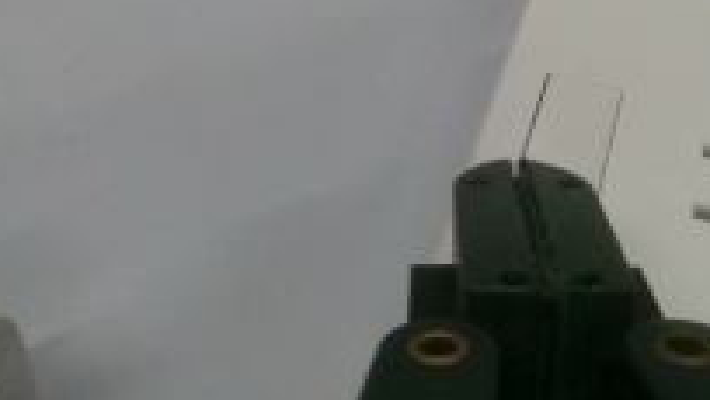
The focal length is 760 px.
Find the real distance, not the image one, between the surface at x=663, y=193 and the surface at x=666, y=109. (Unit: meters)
0.018 m
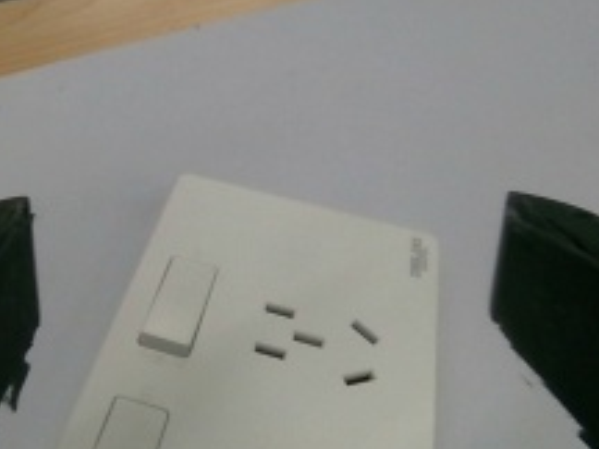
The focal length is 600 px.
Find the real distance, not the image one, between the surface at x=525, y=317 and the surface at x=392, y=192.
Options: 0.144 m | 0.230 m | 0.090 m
0.144 m
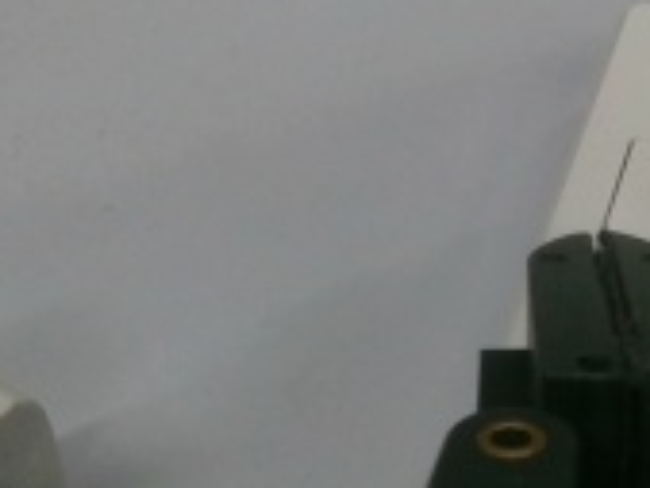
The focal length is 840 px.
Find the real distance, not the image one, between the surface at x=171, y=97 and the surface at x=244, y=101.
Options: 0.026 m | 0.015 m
0.015 m
